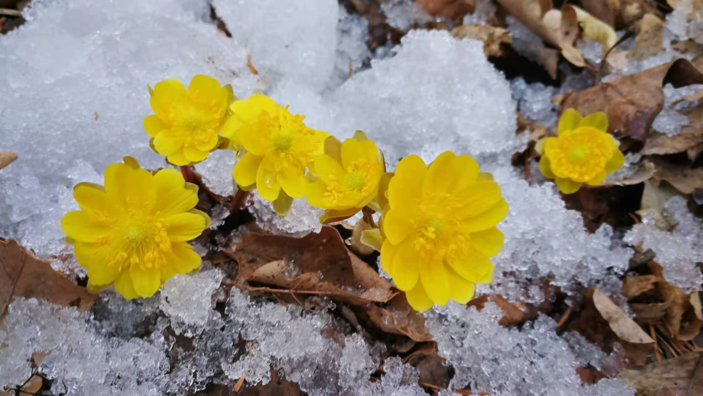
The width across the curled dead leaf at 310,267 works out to 21 millimeters.
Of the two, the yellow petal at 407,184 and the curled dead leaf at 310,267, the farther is the curled dead leaf.
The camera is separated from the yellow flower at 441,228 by 143 millimeters.
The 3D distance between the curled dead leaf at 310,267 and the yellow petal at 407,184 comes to 46 millimeters.
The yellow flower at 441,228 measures 40 millimeters across.
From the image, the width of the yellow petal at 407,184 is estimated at 8 millimeters.
